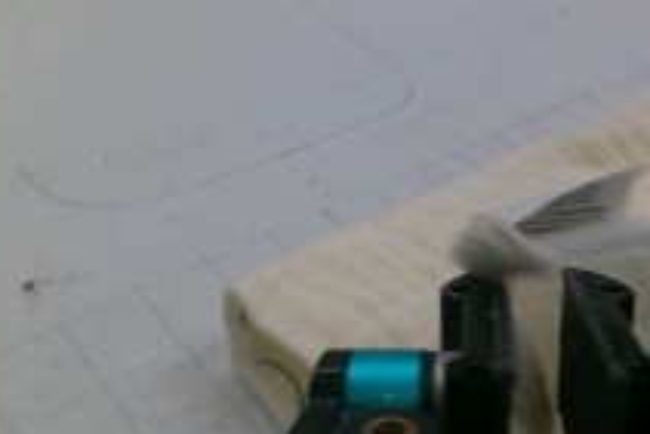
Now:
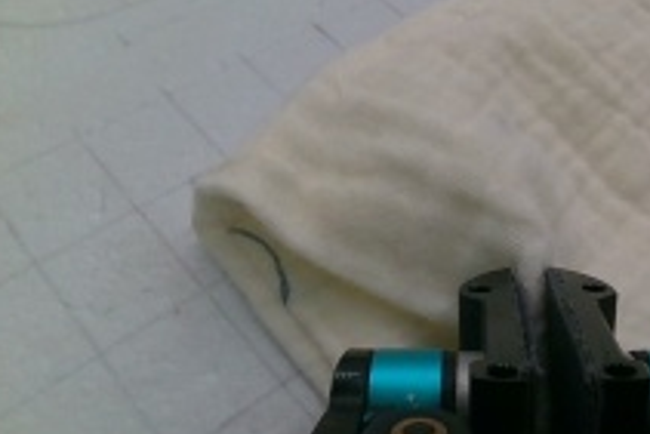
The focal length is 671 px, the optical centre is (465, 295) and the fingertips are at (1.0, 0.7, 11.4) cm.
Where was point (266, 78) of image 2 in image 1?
[284, 249]
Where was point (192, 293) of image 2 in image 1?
[228, 412]
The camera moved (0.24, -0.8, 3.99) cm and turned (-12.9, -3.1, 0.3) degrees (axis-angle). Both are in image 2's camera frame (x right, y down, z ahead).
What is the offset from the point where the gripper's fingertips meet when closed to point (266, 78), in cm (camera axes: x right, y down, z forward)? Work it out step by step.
Match in image 1: (284, 249)
Lens distortion: small
Corrected for the turn = (284, 249) rotated by (12.9, 3.1, -0.3) degrees = (315, 95)
Disparity in x = 315 - 266 = 49 px
Pixels from centre = 315 - 465 = -150 px
Depth = (focal length * move right - pixels from centre * move ahead) / disparity = (671 * 0.24 - (-150) * 3.99) / 49 = (161.04 - (-598.5)) / 49 = 759.54 / 49 = 15.5 cm
Right of the camera = (x - centre x) * depth / focal length = (266 - 465) * 15.5 / 671 = -4.6 cm
Down from the camera = (y - centre y) * depth / focal length = (78 - 295) * 15.5 / 671 = -5.0 cm
From the fingertips = (right, down, depth) - fingertips = (-4.6, -5.0, 15.5) - (1.0, 0.7, 11.4) = (-5.6, -5.7, 4.1) cm
Would the fingertips close on that exact spot? no
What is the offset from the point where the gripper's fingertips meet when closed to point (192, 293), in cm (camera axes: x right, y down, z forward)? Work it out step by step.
Match in image 1: (228, 412)
Lens distortion: small
Corrected for the turn = (228, 412) rotated by (12.9, 3.1, -0.3) degrees = (271, 260)
Disparity in x = 271 - 192 = 79 px
Pixels from centre = 271 - 465 = -194 px
Depth = (focal length * move right - pixels from centre * move ahead) / disparity = (671 * 0.24 - (-194) * 3.99) / 79 = (161.04 - (-774.06)) / 79 = 935.1 / 79 = 11.8 cm
Right of the camera = (x - centre x) * depth / focal length = (192 - 465) * 11.8 / 671 = -4.8 cm
Down from the camera = (y - centre y) * depth / focal length = (293 - 295) * 11.8 / 671 = 0.0 cm
From the fingertips = (right, down, depth) - fingertips = (-4.8, 0.0, 11.8) - (1.0, 0.7, 11.4) = (-5.8, -0.7, 0.4) cm
Would the fingertips close on that exact spot? no
